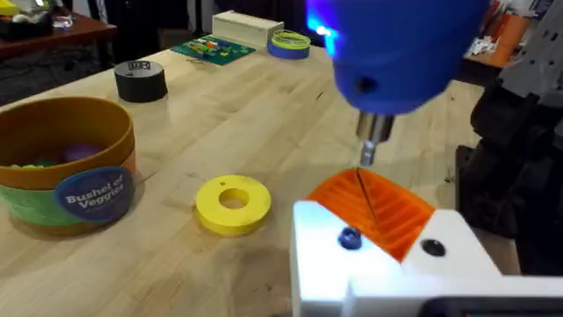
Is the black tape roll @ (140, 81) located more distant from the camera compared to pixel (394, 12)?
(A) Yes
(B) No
(A) Yes
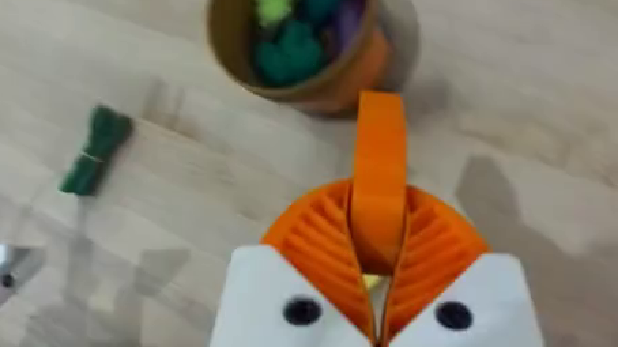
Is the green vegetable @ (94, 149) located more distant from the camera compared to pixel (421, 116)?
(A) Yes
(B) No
(A) Yes
